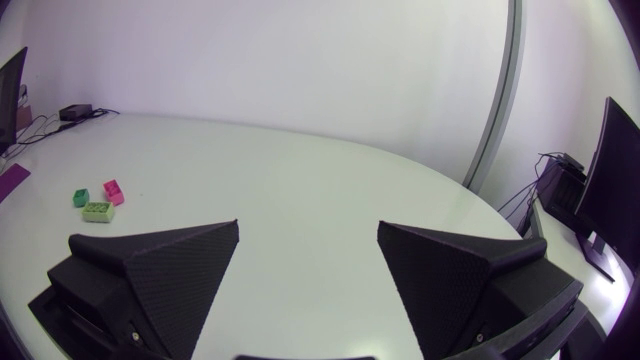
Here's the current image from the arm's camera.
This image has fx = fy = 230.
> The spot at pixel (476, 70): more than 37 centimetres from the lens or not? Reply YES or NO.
YES
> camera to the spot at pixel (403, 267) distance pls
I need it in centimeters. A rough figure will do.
Approximately 8 centimetres.
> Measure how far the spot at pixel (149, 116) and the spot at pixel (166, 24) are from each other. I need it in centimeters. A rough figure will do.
About 38 centimetres, straight-line.
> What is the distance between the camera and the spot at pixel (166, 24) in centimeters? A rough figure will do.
It's about 60 centimetres away.
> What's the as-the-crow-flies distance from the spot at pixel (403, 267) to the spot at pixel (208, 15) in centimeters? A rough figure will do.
About 87 centimetres, straight-line.
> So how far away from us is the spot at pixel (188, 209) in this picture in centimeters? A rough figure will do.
Approximately 35 centimetres.
